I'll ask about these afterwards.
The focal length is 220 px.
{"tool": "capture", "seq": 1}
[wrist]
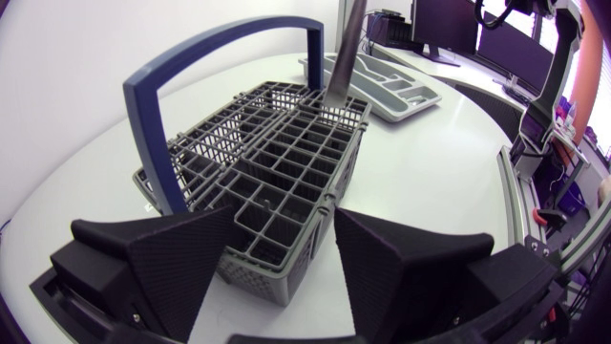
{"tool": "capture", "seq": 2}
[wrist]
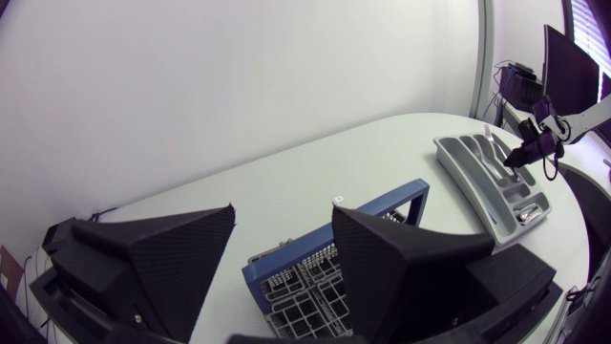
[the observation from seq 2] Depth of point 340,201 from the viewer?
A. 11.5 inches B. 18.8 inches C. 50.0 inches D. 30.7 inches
B

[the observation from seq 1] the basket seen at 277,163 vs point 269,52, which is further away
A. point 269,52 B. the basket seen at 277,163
A

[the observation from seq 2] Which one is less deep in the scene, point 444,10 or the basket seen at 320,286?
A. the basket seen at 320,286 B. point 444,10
A

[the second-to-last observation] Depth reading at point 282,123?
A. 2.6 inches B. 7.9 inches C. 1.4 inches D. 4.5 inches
B

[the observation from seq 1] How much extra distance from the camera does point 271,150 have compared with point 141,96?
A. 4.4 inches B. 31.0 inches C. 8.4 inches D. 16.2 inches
A

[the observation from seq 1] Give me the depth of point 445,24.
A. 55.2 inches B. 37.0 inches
B

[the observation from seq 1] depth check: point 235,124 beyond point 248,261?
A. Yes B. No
A

